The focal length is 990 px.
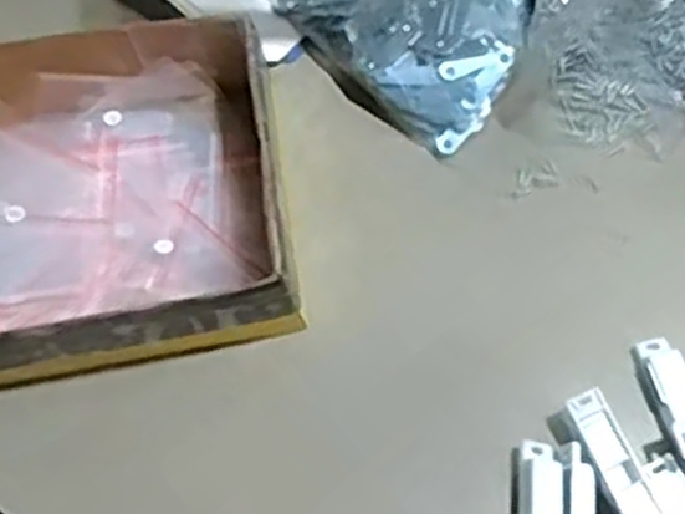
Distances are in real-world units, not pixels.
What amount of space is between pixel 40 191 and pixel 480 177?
25.8 cm

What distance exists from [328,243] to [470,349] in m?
0.104

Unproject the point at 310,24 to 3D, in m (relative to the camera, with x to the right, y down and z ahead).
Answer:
(-0.020, -0.150, 0.642)

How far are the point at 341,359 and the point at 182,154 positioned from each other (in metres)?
0.160

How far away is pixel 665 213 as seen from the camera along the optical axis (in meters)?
0.581

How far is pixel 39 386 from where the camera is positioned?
585 millimetres

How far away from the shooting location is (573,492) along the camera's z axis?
50.7 centimetres

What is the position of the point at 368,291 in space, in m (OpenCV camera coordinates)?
(0.016, 0.021, 0.590)

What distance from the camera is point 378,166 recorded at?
0.622m

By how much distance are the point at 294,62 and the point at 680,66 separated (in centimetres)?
25.2

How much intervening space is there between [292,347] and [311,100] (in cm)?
16.3

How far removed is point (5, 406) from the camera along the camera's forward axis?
0.585 metres

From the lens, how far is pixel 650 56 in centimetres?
60.8

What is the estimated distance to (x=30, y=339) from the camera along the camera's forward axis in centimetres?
52.9

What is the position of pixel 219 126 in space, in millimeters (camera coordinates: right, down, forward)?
(-75, -81, 629)

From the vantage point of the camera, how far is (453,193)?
60.7 cm

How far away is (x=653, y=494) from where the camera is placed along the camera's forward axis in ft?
1.637

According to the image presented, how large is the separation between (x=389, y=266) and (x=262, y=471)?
13.7 cm
